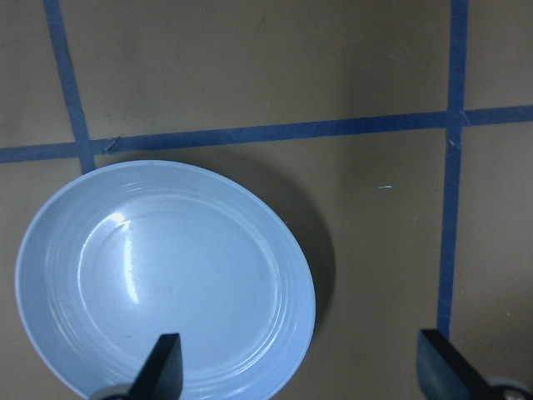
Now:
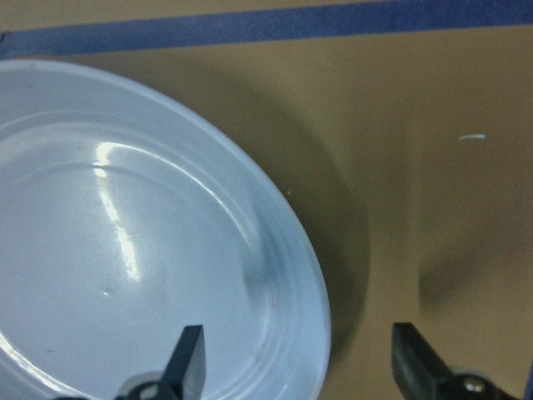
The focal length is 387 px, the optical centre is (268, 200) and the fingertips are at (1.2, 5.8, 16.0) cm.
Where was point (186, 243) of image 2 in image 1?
[224, 256]
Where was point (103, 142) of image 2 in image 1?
[176, 198]
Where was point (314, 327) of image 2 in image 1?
[305, 302]
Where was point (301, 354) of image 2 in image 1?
[297, 321]
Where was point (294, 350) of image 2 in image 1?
[293, 319]
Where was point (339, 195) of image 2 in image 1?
[316, 222]
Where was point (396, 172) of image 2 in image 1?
[346, 207]
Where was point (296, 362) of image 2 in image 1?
[294, 327]
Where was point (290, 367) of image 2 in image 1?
[290, 331]
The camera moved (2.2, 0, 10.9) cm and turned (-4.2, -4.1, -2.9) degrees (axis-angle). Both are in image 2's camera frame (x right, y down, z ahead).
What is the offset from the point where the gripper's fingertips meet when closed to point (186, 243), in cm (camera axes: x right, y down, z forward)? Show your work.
In image 1: (224, 256)
Lens distortion: small
With the camera's turn undone = (224, 256) rotated by (4.2, 4.1, 2.9) degrees = (250, 225)
Disparity in x = 250 − 186 = 64 px
Pixels from centre = 250 − 268 = -18 px
Depth = (focal length × move right − pixels from centre × move ahead) ÷ disparity = (387 × 2.2 − (-18) × 10.9) ÷ 64 = (851.4 − (-196.2)) ÷ 64 = 1047.6 ÷ 64 = 16.4 cm
Right of the camera = (x − centre x) × depth ÷ focal length = (186 − 268) × 16.4 ÷ 387 = -3.5 cm
Down from the camera = (y − centre y) × depth ÷ focal length = (243 − 200) × 16.4 ÷ 387 = 1.8 cm
Offset = (right, down, depth) − fingertips = (-3.5, 1.8, 16.4) − (1.2, 5.8, 16.0) = (-4.7, -4.0, 0.4) cm
Between the fingers? no
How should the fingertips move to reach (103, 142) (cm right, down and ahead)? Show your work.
In image 1: (176, 198)
Lens distortion: small
With the camera's turn undone = (176, 198) rotated by (4.2, 4.1, 2.9) degrees = (205, 166)
Disparity in x = 205 − 103 = 102 px
Pixels from centre = 205 − 268 = -63 px
Depth = (focal length × move right − pixels from centre × move ahead) ÷ disparity = (387 × 2.2 − (-63) × 10.9) ÷ 102 = (851.4 − (-686.7)) ÷ 102 = 1538.1 ÷ 102 = 15.1 cm
Right of the camera = (x − centre x) × depth ÷ focal length = (103 − 268) × 15.1 ÷ 387 = -6.4 cm
Down from the camera = (y − centre y) × depth ÷ focal length = (142 − 200) × 15.1 ÷ 387 = -2.3 cm
Offset = (right, down, depth) − fingertips = (-6.4, -2.3, 15.1) − (1.2, 5.8, 16.0) = (-7.6, -8.1, -0.9) cm
Between the fingers? no
